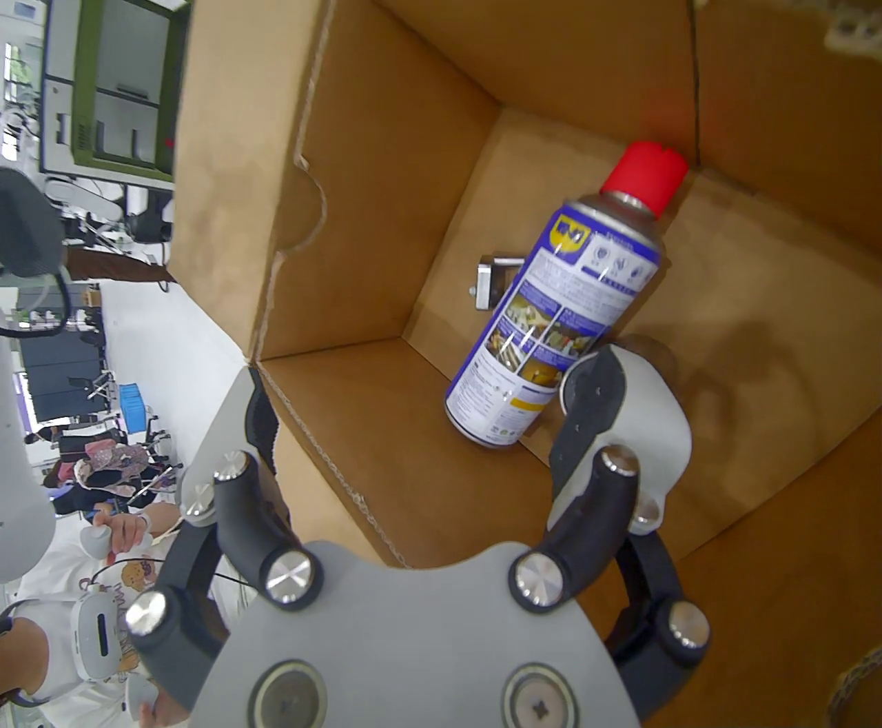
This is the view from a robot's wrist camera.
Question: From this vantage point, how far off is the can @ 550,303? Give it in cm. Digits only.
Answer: 18.1

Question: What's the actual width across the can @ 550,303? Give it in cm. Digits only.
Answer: 6.2

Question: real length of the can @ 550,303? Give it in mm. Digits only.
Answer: 203

